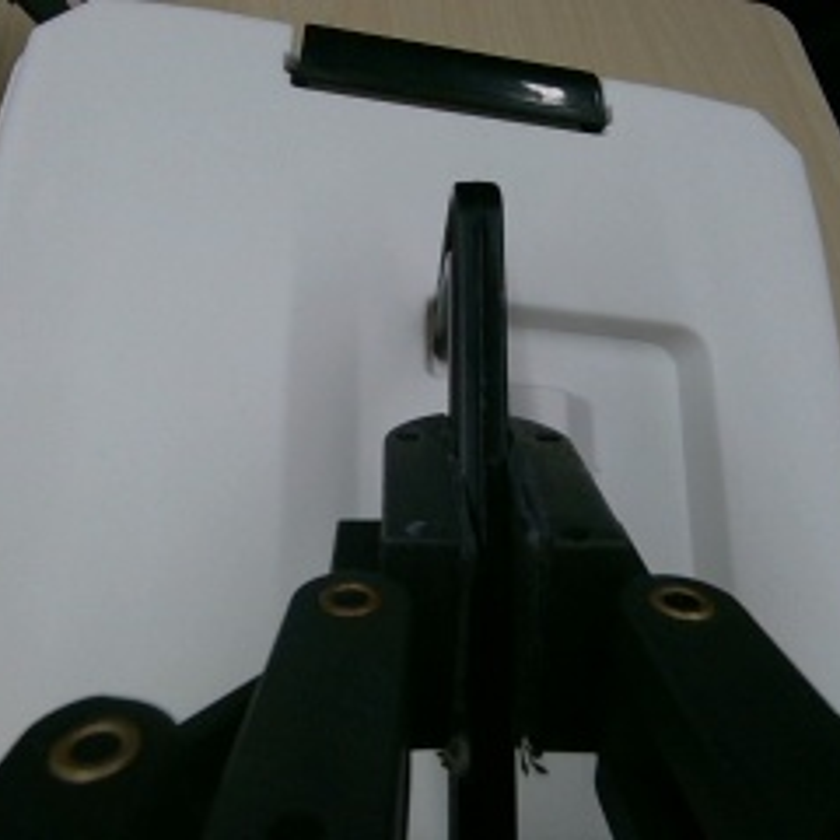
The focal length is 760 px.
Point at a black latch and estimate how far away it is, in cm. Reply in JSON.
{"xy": [449, 82], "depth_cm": 14.9}
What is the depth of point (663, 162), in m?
0.162
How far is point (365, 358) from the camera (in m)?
0.126
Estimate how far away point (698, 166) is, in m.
0.163
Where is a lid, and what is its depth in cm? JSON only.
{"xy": [180, 435], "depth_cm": 11.1}
